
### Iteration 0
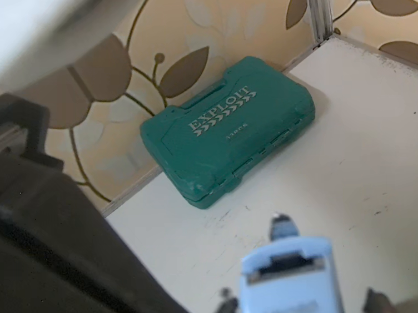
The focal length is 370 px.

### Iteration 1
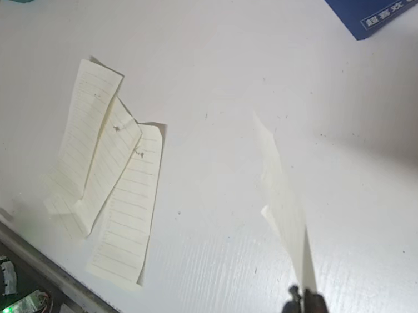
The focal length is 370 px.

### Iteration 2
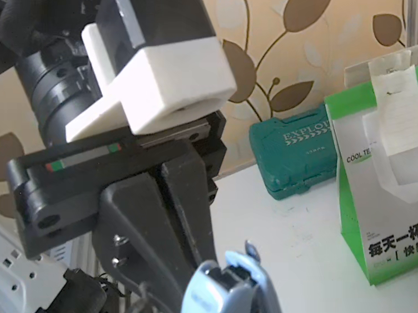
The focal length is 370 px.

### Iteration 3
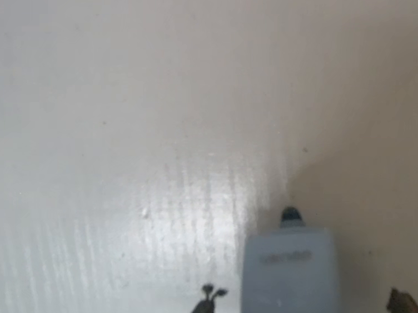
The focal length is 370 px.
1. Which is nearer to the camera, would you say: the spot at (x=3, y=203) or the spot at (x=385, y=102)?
spot at (x=385, y=102)
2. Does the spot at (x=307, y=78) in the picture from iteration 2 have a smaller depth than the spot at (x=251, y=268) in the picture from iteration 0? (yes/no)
no
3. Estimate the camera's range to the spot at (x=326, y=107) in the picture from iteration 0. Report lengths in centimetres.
62.1
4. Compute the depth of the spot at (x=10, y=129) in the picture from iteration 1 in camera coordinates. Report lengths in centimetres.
57.8
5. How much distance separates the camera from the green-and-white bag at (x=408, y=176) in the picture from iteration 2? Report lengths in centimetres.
48.7
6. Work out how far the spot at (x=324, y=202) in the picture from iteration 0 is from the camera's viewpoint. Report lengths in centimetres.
51.2
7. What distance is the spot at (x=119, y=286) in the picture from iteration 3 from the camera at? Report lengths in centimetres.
13.2
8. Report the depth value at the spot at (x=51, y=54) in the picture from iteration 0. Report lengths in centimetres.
6.6
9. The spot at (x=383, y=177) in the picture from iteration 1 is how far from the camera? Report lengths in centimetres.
23.0
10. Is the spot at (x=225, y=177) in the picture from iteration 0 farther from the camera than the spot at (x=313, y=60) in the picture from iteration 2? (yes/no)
no
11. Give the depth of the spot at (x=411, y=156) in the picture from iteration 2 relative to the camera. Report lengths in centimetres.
48.3
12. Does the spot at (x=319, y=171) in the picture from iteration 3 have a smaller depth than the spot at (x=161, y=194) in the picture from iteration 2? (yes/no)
yes
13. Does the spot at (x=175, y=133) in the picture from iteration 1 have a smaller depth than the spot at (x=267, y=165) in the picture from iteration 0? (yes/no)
yes
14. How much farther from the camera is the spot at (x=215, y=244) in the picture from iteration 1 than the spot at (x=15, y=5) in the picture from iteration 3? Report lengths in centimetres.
20.9
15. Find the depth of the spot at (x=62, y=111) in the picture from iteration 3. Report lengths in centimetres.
12.0
